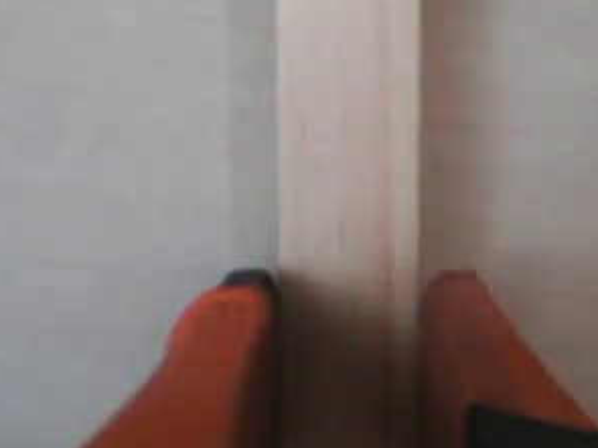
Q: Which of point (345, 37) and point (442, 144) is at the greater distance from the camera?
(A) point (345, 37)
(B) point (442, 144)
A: (B) point (442, 144)
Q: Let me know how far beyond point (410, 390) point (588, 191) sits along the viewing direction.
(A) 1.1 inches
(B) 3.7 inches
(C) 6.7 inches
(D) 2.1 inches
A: (D) 2.1 inches
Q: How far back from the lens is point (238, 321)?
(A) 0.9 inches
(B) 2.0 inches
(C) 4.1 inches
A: (C) 4.1 inches
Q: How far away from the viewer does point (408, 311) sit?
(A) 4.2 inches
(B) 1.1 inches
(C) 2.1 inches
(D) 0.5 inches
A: (A) 4.2 inches
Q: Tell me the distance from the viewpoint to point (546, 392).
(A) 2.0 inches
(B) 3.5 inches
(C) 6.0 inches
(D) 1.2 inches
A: (B) 3.5 inches
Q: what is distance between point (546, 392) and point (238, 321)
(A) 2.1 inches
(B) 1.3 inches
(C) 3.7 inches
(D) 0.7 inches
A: (B) 1.3 inches
